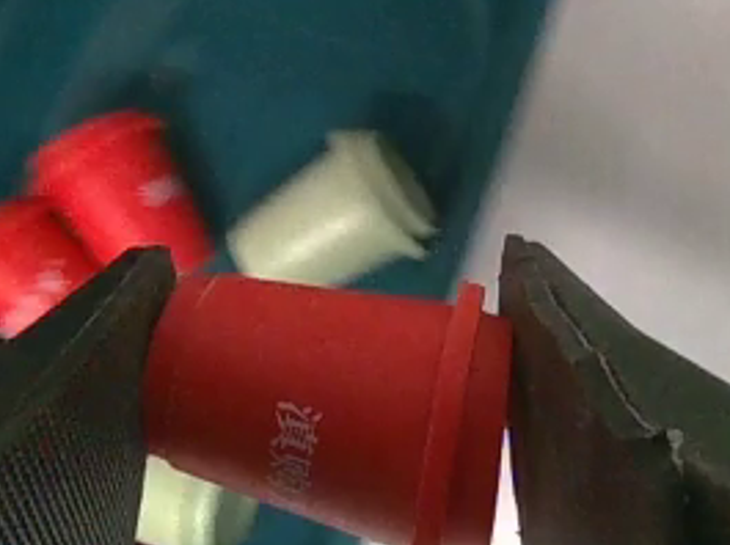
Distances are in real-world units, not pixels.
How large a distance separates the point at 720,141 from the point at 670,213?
0.075 ft

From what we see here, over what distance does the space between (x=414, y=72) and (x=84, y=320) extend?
0.185 metres

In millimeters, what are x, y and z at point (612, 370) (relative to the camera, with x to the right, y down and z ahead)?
(22, 8, 99)

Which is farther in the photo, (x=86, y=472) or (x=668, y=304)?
(x=668, y=304)

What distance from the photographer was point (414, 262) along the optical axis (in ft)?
0.903

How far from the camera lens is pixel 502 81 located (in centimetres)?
22.0

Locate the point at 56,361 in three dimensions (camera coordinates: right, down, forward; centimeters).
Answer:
(-2.9, 0.8, 10.2)

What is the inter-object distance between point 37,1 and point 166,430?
20.4cm

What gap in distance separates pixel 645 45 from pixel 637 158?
31 mm

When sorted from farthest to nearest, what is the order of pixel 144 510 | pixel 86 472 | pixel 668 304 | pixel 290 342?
pixel 668 304 > pixel 144 510 > pixel 290 342 > pixel 86 472

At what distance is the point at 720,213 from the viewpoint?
27.7 cm

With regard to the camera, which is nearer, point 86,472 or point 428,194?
point 86,472

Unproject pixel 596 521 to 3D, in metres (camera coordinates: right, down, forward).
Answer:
(0.018, 0.019, 0.089)

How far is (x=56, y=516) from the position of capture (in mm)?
92

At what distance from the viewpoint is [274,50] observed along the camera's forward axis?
28.9 cm

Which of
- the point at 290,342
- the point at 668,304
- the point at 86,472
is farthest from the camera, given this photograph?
the point at 668,304

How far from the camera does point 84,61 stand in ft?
0.966

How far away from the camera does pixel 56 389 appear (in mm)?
95

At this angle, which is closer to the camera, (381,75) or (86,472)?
(86,472)

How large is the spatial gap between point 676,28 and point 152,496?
0.580ft

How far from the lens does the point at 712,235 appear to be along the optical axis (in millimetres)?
276

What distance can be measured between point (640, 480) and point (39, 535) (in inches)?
1.82

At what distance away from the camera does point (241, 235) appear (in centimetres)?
26.3
